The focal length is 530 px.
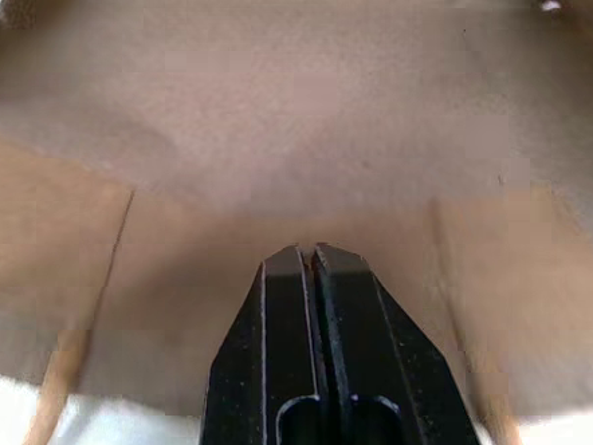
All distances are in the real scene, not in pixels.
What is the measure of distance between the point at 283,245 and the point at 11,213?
0.191 ft

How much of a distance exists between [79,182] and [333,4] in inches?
4.22

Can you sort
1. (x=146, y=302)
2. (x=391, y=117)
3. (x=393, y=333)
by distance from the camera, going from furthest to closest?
(x=391, y=117) → (x=146, y=302) → (x=393, y=333)

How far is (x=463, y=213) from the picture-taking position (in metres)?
0.117

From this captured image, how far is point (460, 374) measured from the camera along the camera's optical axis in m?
0.091

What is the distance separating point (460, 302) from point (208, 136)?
71mm

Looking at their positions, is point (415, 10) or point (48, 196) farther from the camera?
point (415, 10)

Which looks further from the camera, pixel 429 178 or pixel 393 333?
pixel 429 178

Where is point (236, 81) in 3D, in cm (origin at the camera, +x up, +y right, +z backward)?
(4.0, -1.7, -14.9)

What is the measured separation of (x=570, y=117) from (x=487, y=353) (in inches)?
3.04

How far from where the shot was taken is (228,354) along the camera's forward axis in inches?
2.71

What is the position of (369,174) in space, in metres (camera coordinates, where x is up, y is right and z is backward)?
(0.011, 0.017, -0.125)

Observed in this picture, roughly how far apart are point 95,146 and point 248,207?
1.66 inches

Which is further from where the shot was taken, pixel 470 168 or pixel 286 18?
pixel 286 18

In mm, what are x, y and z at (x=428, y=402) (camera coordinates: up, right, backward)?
(-21, 16, -64)

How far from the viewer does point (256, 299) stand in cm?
7.6

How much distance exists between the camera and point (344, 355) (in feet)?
0.223

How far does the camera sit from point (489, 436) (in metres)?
0.077

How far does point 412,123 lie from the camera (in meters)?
0.138

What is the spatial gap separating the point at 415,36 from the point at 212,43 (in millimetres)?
63

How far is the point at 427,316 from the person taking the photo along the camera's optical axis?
0.330ft

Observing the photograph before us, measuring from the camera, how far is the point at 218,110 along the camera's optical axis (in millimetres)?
139

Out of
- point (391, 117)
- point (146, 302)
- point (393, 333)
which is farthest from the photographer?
point (391, 117)
